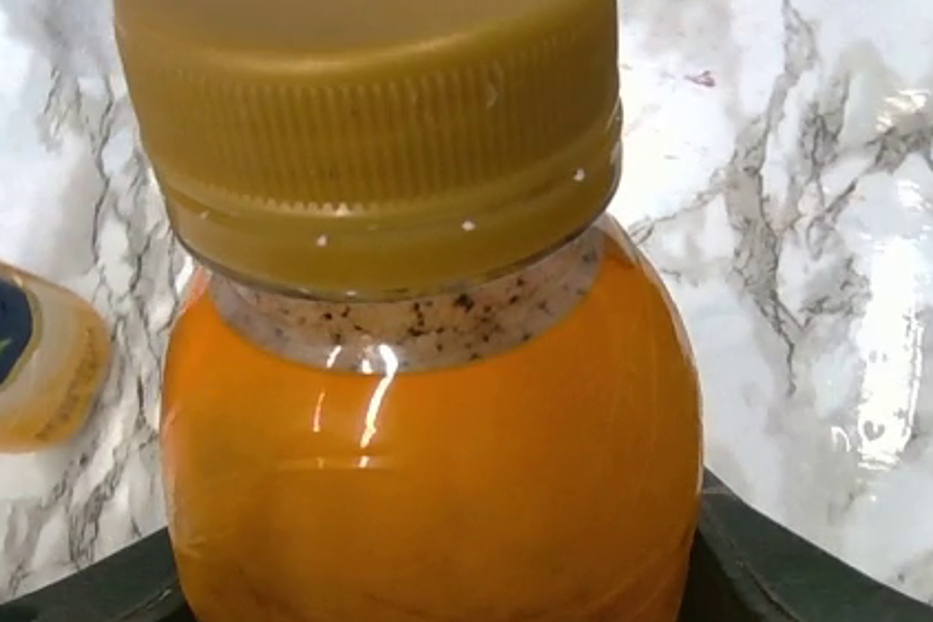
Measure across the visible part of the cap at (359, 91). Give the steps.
Physical size ≈ 3.6 cm
Edges: (133, 103), (618, 78)
Size in the image = √((618 - 133)² + (103 - 78)²) = 486 px
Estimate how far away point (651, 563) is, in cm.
8.6
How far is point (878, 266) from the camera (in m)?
0.309
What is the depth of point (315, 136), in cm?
5.6
